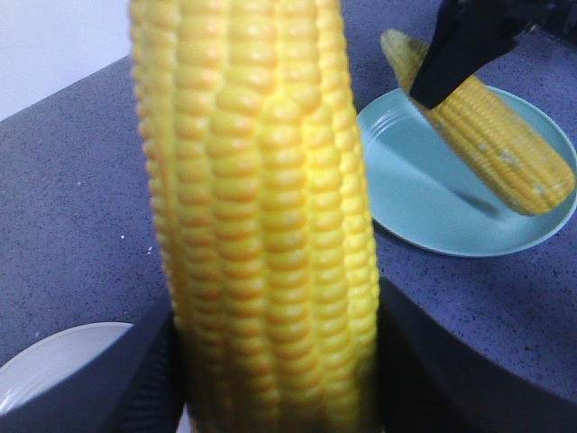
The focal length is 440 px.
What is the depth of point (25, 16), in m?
0.479
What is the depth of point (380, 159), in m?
0.417
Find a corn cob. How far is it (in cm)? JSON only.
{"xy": [249, 131], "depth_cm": 8.2}
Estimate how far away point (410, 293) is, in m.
0.343
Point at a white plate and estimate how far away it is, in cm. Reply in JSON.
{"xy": [52, 358], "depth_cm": 33.0}
